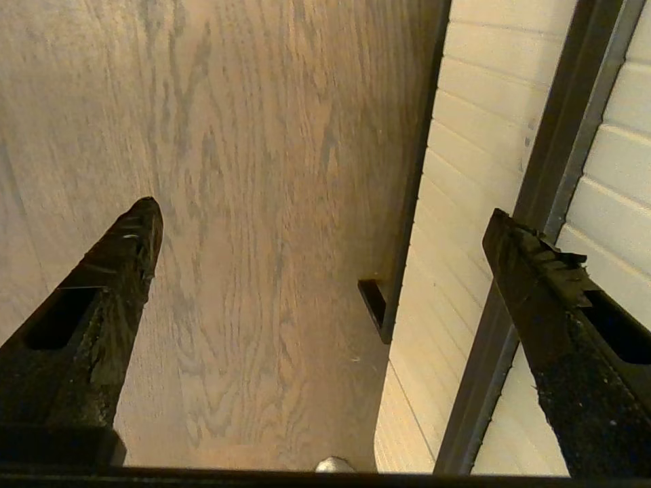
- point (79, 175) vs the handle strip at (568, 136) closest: the handle strip at (568, 136)
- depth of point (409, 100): 438 millimetres
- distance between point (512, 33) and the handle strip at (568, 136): 82 millimetres
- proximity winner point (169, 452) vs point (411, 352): point (411, 352)
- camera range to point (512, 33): 227 millimetres
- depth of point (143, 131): 390 millimetres
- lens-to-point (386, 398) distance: 452 millimetres
